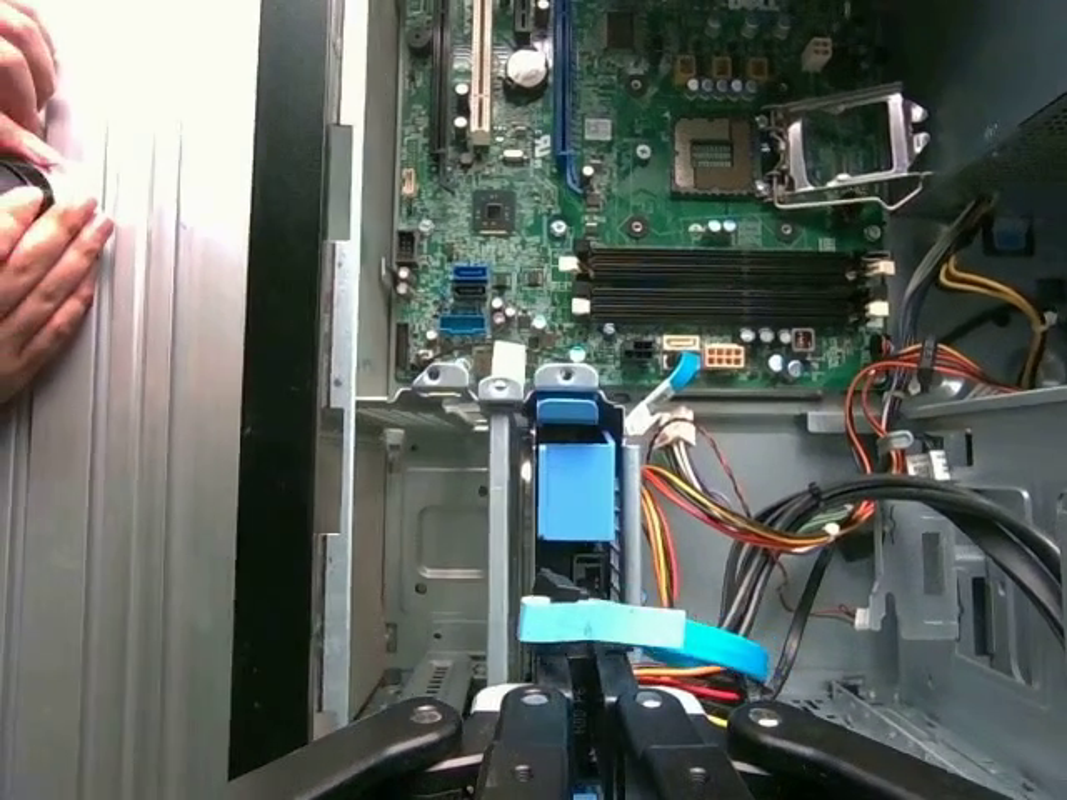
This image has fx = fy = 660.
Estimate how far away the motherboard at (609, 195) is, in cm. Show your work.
Real size ≈ 23.5 cm
Endpoints: (397, 195), (869, 195)
Size in the image = 869 - 397 = 472 px
Depth = focal length × real size / size in the image = 660 × 23.5 / 472 = 32.9 cm
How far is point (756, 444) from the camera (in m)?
0.34
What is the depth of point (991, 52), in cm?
26.8
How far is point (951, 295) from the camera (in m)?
0.34
